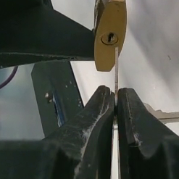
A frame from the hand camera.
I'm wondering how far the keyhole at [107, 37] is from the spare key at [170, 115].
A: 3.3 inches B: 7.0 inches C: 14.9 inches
A
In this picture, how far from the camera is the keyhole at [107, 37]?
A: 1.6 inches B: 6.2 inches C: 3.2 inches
B
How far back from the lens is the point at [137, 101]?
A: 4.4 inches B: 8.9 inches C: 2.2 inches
A
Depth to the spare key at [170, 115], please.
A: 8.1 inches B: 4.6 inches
A
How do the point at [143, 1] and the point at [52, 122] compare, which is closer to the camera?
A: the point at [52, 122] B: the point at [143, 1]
B
